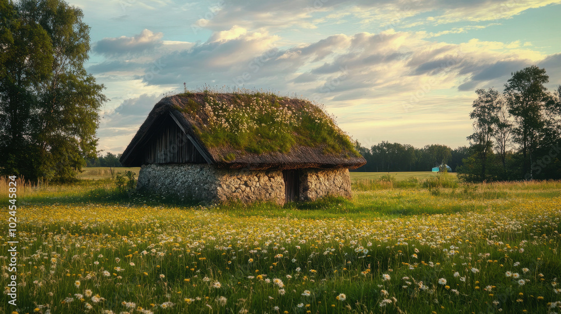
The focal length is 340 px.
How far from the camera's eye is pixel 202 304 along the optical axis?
11.4 ft

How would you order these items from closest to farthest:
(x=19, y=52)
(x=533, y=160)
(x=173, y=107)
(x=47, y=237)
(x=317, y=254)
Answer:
(x=317, y=254)
(x=47, y=237)
(x=173, y=107)
(x=19, y=52)
(x=533, y=160)

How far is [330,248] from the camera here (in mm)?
5289

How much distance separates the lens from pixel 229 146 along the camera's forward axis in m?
14.9

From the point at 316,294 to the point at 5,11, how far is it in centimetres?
3149

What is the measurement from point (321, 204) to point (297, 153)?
2691 millimetres

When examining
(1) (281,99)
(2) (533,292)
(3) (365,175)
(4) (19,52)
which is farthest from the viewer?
(3) (365,175)

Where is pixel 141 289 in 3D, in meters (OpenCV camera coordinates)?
(-1.54, 1.47, 3.81)

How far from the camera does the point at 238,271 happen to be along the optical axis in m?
4.63

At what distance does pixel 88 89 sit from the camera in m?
27.6

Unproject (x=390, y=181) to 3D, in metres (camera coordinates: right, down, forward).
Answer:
(10.38, 2.31, 32.47)

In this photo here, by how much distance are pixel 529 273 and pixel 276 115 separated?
14857 millimetres

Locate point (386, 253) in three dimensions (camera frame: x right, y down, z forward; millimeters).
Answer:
(1611, 1474, 5227)

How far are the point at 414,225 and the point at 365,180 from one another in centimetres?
2542

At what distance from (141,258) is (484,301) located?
14.2ft

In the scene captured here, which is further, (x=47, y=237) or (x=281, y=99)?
(x=281, y=99)

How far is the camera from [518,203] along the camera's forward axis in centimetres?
1398

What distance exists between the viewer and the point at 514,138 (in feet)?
125

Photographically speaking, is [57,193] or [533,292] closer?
[533,292]

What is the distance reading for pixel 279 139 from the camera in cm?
1652

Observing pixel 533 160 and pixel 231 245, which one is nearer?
pixel 231 245

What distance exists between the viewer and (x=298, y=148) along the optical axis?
54.7ft

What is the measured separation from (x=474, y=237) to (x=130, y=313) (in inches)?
231
